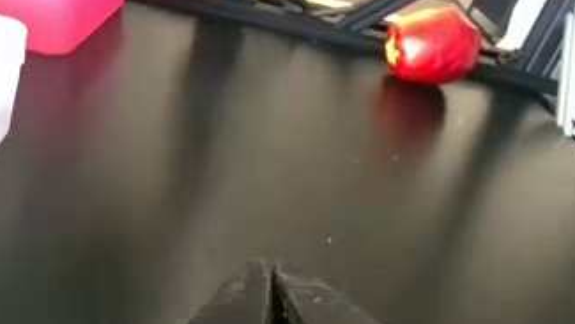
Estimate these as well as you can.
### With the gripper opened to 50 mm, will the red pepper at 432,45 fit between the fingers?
no

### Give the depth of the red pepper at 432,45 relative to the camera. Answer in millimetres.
553 mm

